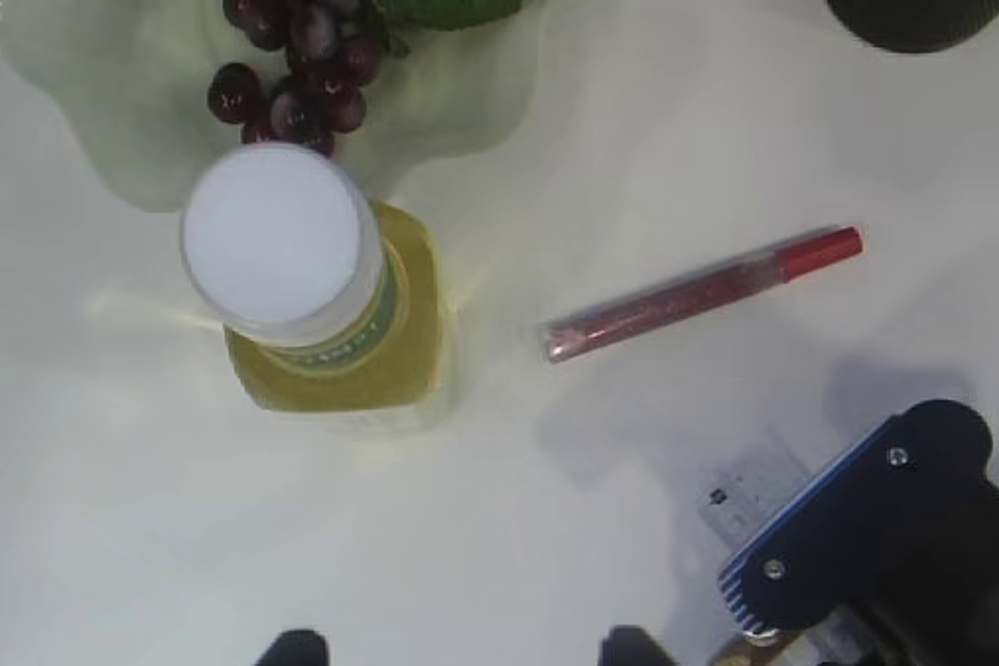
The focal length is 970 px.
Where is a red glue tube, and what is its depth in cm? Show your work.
Pixel: (700, 292)
Edge pixels: (542, 345), (859, 236)
Size in the image = sqrt((859 - 542)^2 + (345 - 236)^2) = 335 px
Actual size: about 13.2 cm
Depth = focal length * actual size / size in the image = 970 * 13.2 / 335 = 38.2 cm
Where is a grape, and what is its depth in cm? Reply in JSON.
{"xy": [296, 69], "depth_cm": 37.7}
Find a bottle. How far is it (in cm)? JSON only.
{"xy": [306, 276], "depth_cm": 19.8}
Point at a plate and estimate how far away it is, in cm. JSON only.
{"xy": [69, 99], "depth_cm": 35.8}
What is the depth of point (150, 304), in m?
0.41
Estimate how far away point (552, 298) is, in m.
0.40
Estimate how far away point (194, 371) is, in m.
0.40
